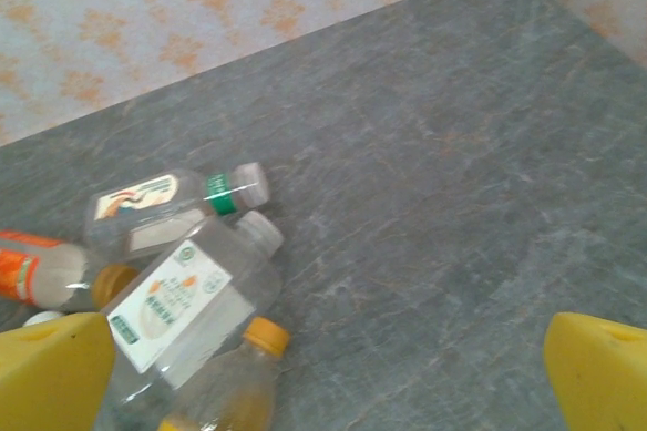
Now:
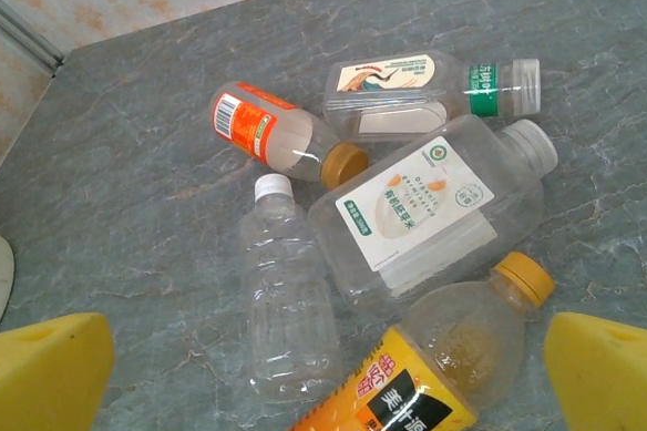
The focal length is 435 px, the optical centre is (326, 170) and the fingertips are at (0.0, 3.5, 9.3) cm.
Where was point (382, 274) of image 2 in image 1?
[151, 373]
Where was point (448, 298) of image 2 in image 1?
[205, 374]
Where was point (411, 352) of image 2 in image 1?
out of view
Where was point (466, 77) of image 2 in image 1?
[204, 186]
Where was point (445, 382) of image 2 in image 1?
out of view
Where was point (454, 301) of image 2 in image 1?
[211, 375]
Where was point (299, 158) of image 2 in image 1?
[74, 291]
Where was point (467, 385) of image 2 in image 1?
out of view
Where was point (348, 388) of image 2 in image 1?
out of view
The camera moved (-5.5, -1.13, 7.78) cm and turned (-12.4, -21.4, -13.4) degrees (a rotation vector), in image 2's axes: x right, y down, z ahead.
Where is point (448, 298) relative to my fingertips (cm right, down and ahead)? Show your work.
Same point in image 1: (205, 374)
Lens distortion: small
Corrected for the turn = (205, 374) rotated by (12.4, 21.4, 13.4) degrees = (344, 251)
Shift in x = 344 − 448 = -104 px
Pixels from centre = 344 − 326 = 18 px
Depth = (focal length × move right − pixels from centre × move ahead) / shift = (435 × (-5.5) − 18 × 7.78) / (-104) = (-2392.5 − 140.04) / (-104) = -2532.54 / (-104) = 24.4 cm
Right of the camera = (x − centre x) × depth / focal length = (448 − 326) × 24.4 / 435 = 6.8 cm
Down from the camera = (y − centre y) × depth / focal length = (298 − 170) × 24.4 / 435 = 7.2 cm
Offset = (right, down, depth) − fingertips = (6.8, 7.2, 24.4) − (0.0, 3.5, 9.3) = (6.8, 3.7, 15.1) cm
Between the fingers? no
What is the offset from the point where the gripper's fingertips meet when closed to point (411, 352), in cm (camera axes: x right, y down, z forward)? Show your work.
Same point in image 1: out of view, so can't triangulate
Estimated depth ≈ 22.1 cm
Right of the camera ≈ 4.3 cm
Down from the camera ≈ 9.4 cm
Offset = (right, down, depth) − fingertips = (4.3, 9.4, 22.1) − (0.0, 3.5, 9.3) = (4.3, 5.9, 12.8) cm
Between the fingers? no
